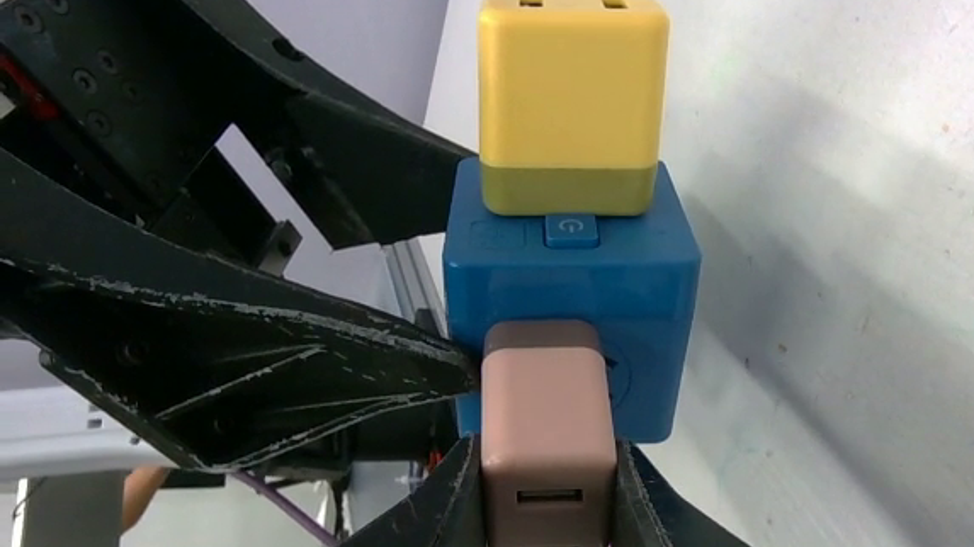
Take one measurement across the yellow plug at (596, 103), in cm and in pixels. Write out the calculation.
Physical span ≈ 3.9 cm
Edge pixels: (480, 103), (662, 103)
Span in pixels = 662 - 480 = 182 px
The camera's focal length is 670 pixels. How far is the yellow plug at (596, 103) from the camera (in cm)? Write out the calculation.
Depth = focal length · physical span / span in pixels = 670 · 3.9 / 182 = 14.4 cm
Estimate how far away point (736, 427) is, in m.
0.218
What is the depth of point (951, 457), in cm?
15.3
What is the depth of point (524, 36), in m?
0.136
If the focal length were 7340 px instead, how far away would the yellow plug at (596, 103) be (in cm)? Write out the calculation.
Depth = focal length · physical span / span in pixels = 7340 · 3.9 / 182 = 157.3 cm
